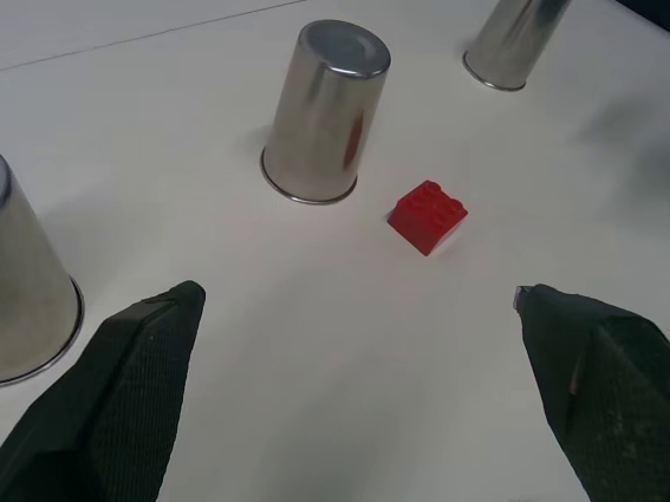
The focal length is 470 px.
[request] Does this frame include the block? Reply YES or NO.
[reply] YES
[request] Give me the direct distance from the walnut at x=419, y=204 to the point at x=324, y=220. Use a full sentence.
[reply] I'd need a view that shows the walnut, and this one doesn't.
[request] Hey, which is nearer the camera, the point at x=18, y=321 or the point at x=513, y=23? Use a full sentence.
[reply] In the comparison between the point at x=18, y=321 and the point at x=513, y=23, the closer to the camera is the point at x=18, y=321.
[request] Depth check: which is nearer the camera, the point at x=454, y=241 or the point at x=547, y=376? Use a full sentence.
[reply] When the point at x=454, y=241 and the point at x=547, y=376 are compared by distance to the camera, the closer is the point at x=547, y=376.
